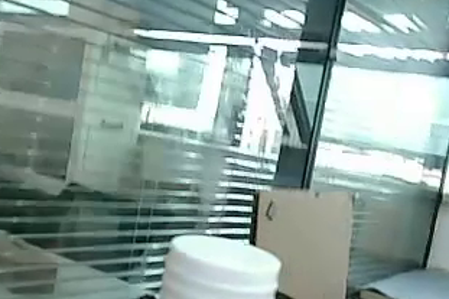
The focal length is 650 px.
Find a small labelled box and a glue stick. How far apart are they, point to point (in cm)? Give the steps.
Small labelled box: pixel (18, 265), depth: about 85.0 cm
Glue stick: pixel (220, 282), depth: about 12.2 cm
Gap across the image: about 27.4 cm
Depth gap = 85.0 - 12.2 = 72.8 cm
Distance = sqrt(gap across the image^2 + depth gap^2) = sqrt(27.4^2 + 72.8^2) = 77.8 cm
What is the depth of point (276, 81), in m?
1.176
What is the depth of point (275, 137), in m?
1.203
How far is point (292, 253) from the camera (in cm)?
119.7
